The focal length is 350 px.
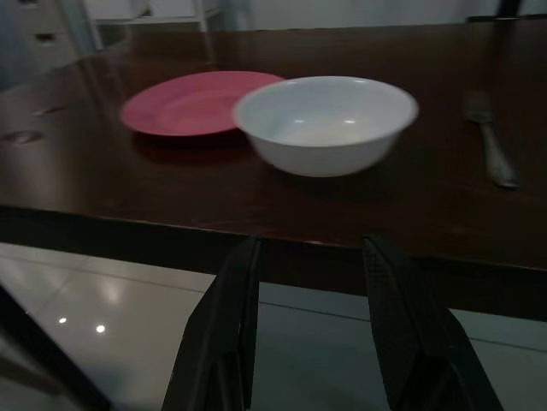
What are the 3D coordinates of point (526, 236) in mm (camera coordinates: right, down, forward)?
(165, 22, 233)

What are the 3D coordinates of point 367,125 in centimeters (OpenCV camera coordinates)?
(8.5, -7.3, 33.0)

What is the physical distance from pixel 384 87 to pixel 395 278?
0.916 ft

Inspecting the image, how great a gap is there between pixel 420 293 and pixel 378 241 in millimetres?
22

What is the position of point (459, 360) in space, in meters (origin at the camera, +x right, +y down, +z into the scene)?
(0.034, 0.029, 0.065)

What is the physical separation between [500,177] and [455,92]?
0.186 meters

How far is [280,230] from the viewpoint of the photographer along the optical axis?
9.91 inches

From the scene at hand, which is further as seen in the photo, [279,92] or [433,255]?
[279,92]

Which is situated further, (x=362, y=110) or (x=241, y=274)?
(x=362, y=110)

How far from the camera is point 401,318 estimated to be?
7.6cm

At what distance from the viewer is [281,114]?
0.343 metres

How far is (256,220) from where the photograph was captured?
0.263 metres

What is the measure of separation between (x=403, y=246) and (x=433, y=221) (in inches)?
1.40

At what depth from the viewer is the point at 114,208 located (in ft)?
0.953

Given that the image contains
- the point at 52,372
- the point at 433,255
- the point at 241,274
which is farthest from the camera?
the point at 52,372

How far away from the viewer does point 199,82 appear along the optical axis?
48.7 cm

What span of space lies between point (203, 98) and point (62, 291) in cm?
89.4

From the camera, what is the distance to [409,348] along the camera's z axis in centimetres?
7.1

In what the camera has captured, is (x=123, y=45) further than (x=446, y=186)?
Yes

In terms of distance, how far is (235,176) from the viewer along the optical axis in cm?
31.1

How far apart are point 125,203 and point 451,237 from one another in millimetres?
253

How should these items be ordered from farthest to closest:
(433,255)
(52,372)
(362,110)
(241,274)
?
1. (52,372)
2. (362,110)
3. (433,255)
4. (241,274)

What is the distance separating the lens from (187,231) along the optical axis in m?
0.265
